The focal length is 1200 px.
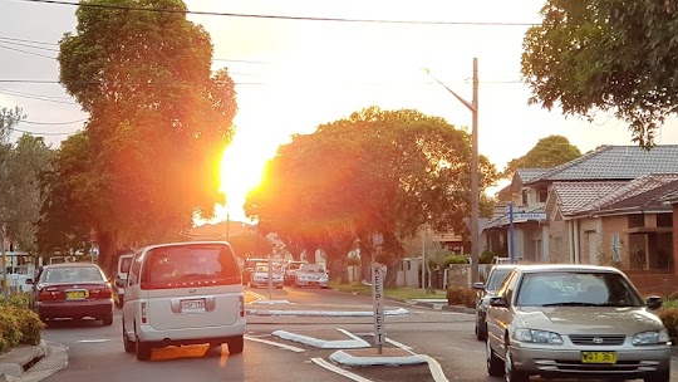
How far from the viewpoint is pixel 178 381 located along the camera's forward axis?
16.3 metres

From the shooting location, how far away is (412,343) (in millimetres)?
23211

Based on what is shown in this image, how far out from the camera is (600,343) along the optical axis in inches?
544

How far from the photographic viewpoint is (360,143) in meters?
68.1

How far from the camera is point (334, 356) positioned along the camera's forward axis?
19.1 metres

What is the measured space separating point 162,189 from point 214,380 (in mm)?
31789

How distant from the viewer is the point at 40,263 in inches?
2583

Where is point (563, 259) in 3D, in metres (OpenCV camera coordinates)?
(10.30, 3.14, 55.84)

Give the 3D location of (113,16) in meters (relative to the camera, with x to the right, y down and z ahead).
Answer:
(-9.30, -7.18, 49.13)

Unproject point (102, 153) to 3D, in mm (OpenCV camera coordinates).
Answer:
(-9482, -1481, 47736)

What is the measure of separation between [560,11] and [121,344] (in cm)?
1112

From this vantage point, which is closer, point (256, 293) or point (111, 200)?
point (111, 200)

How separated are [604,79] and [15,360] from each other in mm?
10653

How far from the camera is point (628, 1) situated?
1619 centimetres

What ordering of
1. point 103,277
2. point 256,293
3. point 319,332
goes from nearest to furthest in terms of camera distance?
1. point 319,332
2. point 103,277
3. point 256,293

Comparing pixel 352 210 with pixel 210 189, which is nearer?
pixel 210 189

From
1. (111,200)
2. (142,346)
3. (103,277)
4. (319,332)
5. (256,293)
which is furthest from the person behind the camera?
(256,293)

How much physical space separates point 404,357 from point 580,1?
25.4ft

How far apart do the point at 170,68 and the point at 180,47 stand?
109 centimetres

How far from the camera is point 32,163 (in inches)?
1310

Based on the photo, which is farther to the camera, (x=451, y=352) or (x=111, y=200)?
(x=111, y=200)

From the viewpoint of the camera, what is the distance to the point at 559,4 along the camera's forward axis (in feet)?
75.0

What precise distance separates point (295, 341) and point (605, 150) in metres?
42.4
